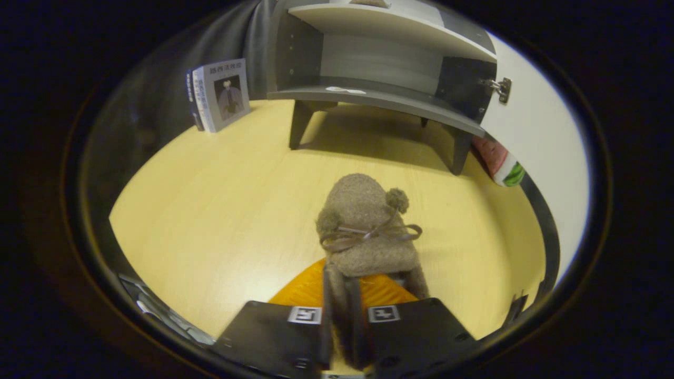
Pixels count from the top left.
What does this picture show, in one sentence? It shows a wide-angle view from your gripper of a knitted plush-like object between the jaws, with a small open cabinet behind it on a pale wooden surface.
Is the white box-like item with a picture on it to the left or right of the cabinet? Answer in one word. Left
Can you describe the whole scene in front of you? A pale yellow wooden surface holds a small grey and black cabinet on legs with its white door swung open. A knitted beige plush-like object with pom-poms and a bow sits between your gripper's jaws, which have orange parts and black-and-white markers. A white box-like item with a picture on it stands to the left, and something red and green with a watermelon look is near the right edge.
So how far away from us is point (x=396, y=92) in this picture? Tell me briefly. About 10.6 inches.
